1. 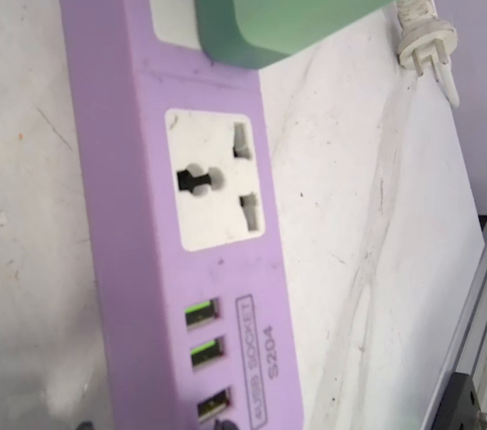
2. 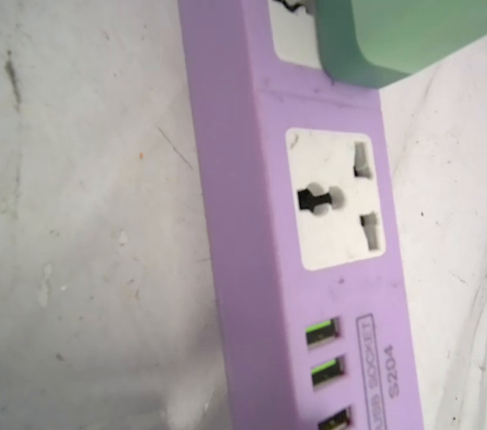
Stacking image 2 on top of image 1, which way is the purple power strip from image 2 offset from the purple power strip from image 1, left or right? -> right
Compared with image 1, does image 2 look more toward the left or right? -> left
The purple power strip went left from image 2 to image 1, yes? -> yes
